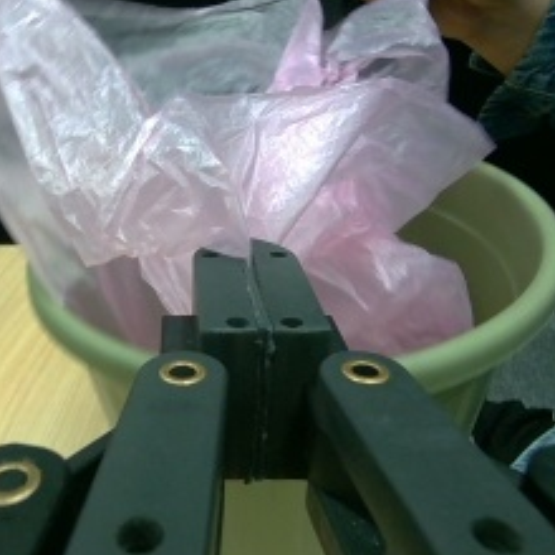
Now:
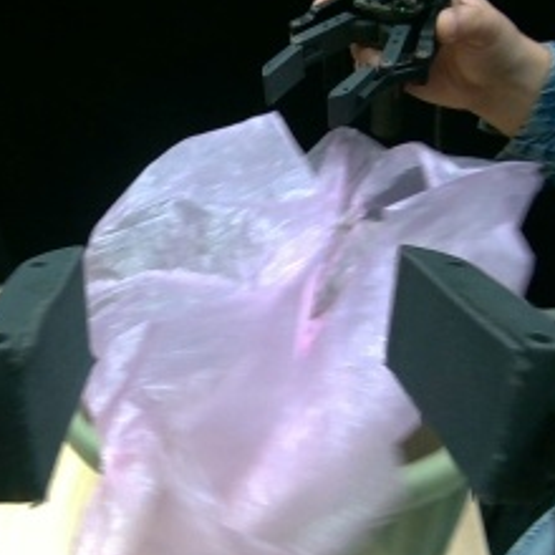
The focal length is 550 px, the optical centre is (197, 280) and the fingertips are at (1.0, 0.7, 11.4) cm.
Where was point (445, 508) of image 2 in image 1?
[477, 387]
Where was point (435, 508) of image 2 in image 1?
[467, 388]
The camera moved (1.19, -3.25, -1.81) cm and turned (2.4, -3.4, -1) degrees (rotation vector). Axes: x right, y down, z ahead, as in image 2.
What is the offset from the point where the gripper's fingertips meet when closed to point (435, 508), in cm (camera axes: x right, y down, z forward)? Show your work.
In image 1: (467, 388)
Lens distortion: small
Corrected for the turn = (467, 388) rotated by (-2.4, 3.4, 1) degrees = (509, 421)
Disparity in y = 421 - 508 = -87 px
Pixels from centre = 421 - 280 = 141 px
Depth = (focal length · move down - pixels from centre · move ahead) / disparity = (550 · (-3.25) - 141 · (-1.81)) / (-87) = (-1787.5 - (-255.21)) / (-87) = -1532.29 / (-87) = 17.6 cm
Right of the camera = (x - centre x) · depth / focal length = (435 - 197) · 17.6 / 550 = 7.6 cm
Down from the camera = (y - centre y) · depth / focal length = (508 - 280) · 17.6 / 550 = 7.3 cm
From the fingertips = (right, down, depth) - fingertips = (7.6, 7.3, 17.6) - (1.0, 0.7, 11.4) = (6.6, 6.6, 6.2) cm
Would the fingertips close on that exact spot? no
